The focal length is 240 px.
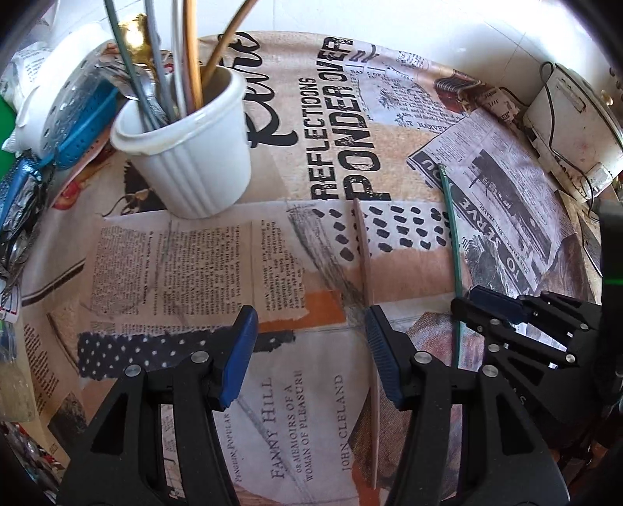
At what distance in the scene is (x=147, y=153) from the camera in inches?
3.72

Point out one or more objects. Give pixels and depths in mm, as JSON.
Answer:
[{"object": "pink stick", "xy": [366, 268], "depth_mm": 171}]

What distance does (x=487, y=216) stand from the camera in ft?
0.673

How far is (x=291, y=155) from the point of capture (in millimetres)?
206

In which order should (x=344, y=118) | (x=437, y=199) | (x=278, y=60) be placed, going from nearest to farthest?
1. (x=437, y=199)
2. (x=344, y=118)
3. (x=278, y=60)

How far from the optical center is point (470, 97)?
31.5 cm

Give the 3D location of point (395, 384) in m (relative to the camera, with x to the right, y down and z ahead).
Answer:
(0.028, 0.046, 0.069)

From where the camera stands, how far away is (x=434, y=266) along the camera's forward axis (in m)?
0.177

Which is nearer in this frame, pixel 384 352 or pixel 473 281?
pixel 384 352

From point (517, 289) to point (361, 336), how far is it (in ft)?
0.590

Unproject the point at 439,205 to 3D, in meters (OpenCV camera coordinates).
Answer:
(0.120, -0.043, 0.201)

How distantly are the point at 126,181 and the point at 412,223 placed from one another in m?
0.281

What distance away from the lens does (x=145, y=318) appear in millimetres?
142

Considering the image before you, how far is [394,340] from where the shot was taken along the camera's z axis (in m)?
0.086

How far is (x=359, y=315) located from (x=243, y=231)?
0.343 feet

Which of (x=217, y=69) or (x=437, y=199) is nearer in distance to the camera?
(x=217, y=69)

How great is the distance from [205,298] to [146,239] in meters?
0.077

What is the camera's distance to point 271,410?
0.129 metres
